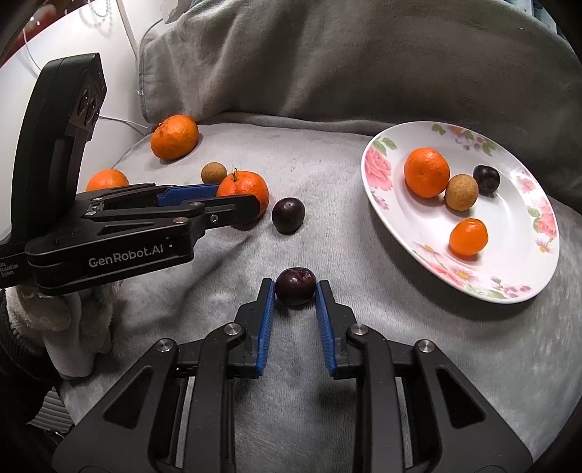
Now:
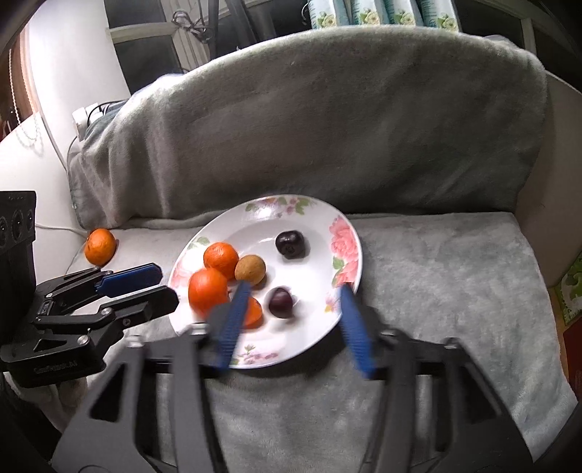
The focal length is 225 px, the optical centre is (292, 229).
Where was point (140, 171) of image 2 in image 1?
[280, 47]
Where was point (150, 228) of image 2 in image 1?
[257, 124]
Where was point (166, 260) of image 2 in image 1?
[305, 159]
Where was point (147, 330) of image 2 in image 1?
[290, 251]
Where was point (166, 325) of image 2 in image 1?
[333, 245]
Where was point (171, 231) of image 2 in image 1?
[298, 130]
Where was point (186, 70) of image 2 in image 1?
out of view
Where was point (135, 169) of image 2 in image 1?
[274, 43]
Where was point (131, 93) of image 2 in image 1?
out of view
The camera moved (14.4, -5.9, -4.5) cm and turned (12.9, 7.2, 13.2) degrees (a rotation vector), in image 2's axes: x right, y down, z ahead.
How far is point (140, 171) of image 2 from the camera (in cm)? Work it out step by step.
Match in image 1: (280, 47)
Lens distortion: too large to triangulate
Depth by eye ≈ 26.8 cm
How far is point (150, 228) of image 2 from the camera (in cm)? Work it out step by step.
Match in image 1: (257, 124)
Lens distortion: too large to triangulate
Depth by eye ≈ 34.3 cm
